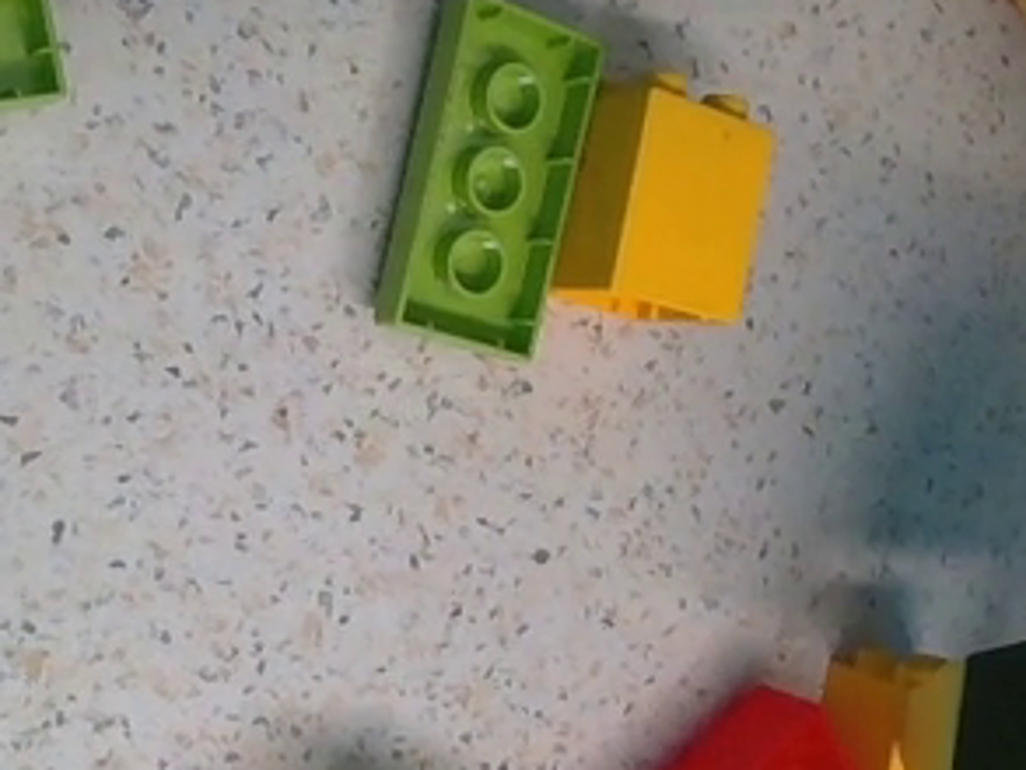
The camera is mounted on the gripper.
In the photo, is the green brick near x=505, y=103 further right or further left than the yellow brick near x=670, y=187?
Left.
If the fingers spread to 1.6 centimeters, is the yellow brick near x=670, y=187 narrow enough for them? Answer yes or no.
No.
